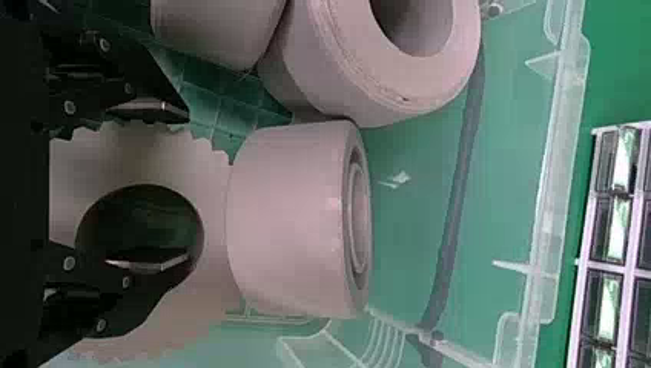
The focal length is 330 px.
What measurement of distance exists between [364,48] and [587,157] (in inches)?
15.25

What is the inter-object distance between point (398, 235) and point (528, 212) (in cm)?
7.9

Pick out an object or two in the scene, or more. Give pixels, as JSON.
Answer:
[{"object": "smooth ring", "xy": [289, 218]}]

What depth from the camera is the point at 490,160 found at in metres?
0.157

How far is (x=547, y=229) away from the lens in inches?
5.39

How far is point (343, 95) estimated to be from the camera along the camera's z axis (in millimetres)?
153

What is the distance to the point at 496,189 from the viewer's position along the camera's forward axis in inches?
5.95

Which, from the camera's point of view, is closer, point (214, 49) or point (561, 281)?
point (214, 49)

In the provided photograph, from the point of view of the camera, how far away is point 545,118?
13.8 centimetres

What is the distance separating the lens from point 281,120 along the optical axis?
22.7 cm

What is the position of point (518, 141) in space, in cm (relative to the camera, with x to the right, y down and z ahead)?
(8.5, -2.0, 14.7)

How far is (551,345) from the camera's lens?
0.363 metres

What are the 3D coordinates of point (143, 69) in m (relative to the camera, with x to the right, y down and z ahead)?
(-0.083, -0.053, 0.148)

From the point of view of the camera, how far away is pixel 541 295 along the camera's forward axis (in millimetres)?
135

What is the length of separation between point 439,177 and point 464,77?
5.3cm

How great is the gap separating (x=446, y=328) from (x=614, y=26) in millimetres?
482

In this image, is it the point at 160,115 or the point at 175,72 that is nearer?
the point at 160,115
